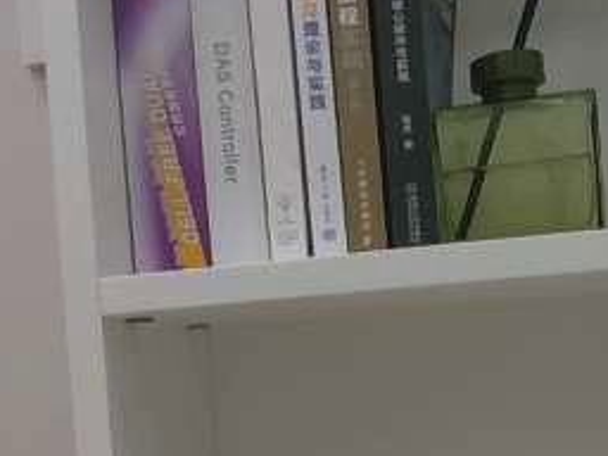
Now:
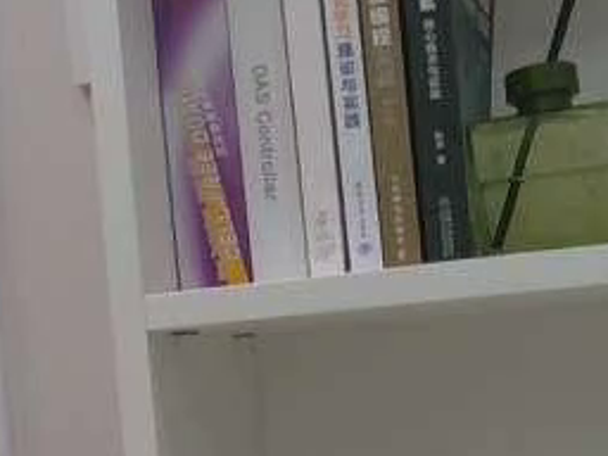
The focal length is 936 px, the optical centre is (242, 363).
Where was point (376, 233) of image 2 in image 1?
[340, 219]
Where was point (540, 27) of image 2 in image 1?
[503, 16]
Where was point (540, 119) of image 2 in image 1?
[505, 108]
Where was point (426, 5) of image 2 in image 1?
out of view
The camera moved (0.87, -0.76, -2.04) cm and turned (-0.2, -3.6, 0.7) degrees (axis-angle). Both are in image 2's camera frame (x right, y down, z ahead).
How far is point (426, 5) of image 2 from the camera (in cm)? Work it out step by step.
Same point in image 1: out of view, so can't triangulate
Estimated depth ≈ 48.4 cm
